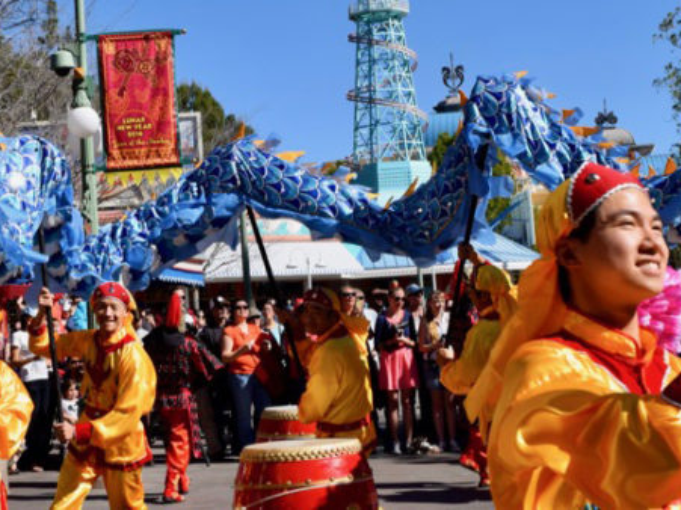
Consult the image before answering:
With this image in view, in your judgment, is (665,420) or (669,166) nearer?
(665,420)

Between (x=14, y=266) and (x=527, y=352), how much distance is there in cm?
500

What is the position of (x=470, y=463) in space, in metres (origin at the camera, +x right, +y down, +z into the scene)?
(1.10, 1.77, 10.34)

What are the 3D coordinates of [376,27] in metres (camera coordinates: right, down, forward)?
(2.20, -13.75, 74.22)

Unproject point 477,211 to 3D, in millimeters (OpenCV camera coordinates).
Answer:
(1023, -320, 9110)

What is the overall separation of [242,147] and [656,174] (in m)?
3.14

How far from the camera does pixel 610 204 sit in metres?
2.84

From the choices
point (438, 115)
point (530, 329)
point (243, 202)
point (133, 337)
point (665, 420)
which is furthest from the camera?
point (438, 115)

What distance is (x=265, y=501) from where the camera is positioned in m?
5.52

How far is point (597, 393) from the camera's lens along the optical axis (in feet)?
8.60

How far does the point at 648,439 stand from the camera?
94.6 inches

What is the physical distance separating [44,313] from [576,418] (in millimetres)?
6127

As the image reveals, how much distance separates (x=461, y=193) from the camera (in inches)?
349

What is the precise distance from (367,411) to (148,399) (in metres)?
1.52

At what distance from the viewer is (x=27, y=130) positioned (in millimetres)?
17584

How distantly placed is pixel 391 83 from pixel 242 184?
211 feet

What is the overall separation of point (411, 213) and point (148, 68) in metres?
4.51

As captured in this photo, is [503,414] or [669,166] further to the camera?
[669,166]

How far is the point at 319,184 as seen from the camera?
31.1ft

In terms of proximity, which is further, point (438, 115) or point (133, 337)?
point (438, 115)

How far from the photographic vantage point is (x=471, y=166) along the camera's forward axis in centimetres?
867

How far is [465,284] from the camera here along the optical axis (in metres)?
9.84

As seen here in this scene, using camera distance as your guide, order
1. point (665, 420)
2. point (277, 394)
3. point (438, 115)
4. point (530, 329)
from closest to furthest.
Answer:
1. point (665, 420)
2. point (530, 329)
3. point (277, 394)
4. point (438, 115)
